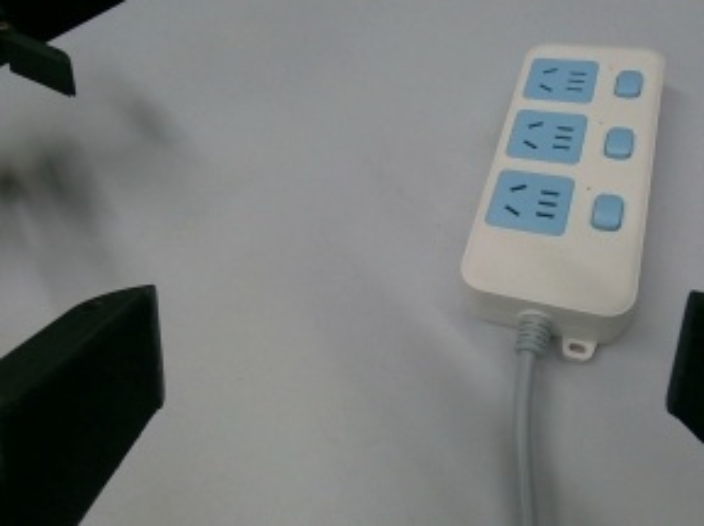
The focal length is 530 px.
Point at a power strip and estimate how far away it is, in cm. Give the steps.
Pixel: (556, 239)
Edges: (486, 189), (646, 209)
Span in pixels = √((646 − 486)² + (209 − 189)²) = 161 px
Actual span ≈ 6.7 cm
Distance = focal length × actual span ÷ span in pixels = 530 × 6.7 ÷ 161 = 22.1 cm
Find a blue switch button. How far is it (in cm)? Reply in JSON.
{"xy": [605, 220], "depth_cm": 21.8}
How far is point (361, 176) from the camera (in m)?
0.306
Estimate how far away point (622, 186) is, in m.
0.229
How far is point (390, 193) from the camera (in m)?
0.294
